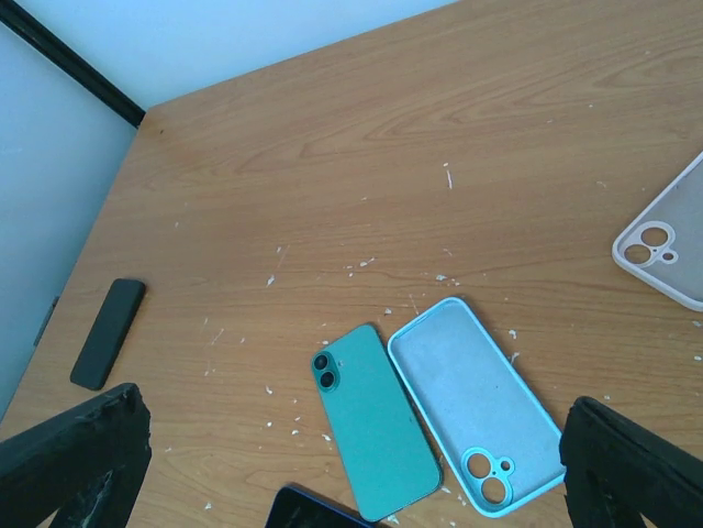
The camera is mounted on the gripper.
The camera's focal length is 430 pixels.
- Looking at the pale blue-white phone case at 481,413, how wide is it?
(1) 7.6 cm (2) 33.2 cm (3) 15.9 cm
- 1
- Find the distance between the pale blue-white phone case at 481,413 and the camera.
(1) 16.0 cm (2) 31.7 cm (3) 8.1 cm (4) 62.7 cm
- 2
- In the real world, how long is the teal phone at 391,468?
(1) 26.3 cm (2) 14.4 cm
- 2
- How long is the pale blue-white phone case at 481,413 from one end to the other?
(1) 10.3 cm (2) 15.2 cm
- 2
